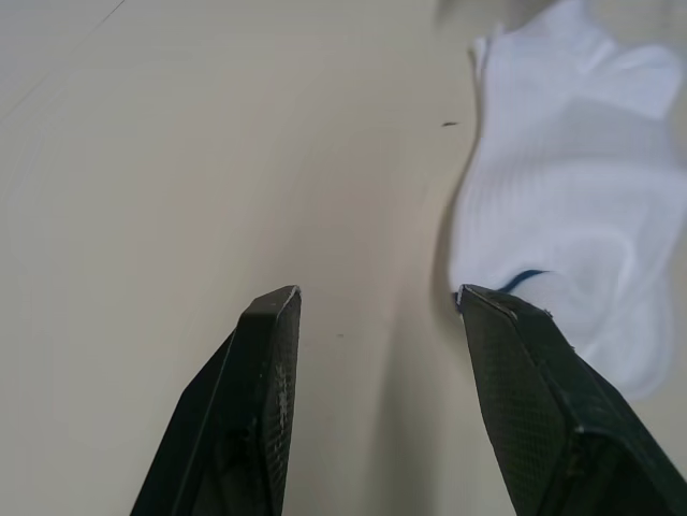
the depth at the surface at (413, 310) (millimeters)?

163 mm.

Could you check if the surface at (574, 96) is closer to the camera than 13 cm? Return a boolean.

False

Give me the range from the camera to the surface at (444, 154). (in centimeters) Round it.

20 cm.

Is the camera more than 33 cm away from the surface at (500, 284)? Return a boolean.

False

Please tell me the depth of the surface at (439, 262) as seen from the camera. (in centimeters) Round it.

17 cm.

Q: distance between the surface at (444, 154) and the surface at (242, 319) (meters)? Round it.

0.16 m.

